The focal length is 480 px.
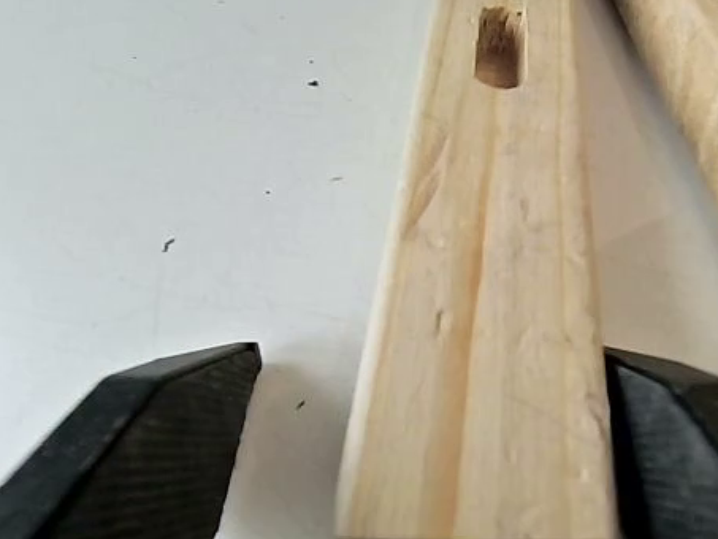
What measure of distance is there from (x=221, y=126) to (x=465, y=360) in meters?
0.102

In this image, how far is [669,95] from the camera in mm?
123

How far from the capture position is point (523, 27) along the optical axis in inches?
4.62

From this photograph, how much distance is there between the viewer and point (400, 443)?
2.51 inches

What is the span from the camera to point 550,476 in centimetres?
5.8

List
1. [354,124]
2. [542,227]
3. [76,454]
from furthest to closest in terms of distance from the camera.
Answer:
[354,124]
[542,227]
[76,454]

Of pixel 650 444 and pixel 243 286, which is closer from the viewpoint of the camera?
pixel 650 444

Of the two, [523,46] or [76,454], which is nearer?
[76,454]

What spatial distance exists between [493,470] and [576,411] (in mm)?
15

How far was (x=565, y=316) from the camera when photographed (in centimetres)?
7.2

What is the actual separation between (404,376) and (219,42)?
136mm

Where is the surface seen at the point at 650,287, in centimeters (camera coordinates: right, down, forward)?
(6.3, 0.4, 9.8)

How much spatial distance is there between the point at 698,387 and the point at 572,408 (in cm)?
1.6

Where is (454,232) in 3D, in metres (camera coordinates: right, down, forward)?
(0.017, -0.006, 0.083)

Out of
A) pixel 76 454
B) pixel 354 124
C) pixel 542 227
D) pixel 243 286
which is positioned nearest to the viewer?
pixel 76 454

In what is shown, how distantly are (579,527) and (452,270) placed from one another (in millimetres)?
42

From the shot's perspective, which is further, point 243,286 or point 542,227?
point 243,286

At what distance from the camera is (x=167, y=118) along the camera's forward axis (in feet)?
0.470

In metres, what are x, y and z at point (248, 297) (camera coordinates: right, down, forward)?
(-0.024, 0.006, 0.107)

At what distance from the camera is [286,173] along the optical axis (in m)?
0.128

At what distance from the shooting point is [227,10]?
175 millimetres

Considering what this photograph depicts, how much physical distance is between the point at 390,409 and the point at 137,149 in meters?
0.105

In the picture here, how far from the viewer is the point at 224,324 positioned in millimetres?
103
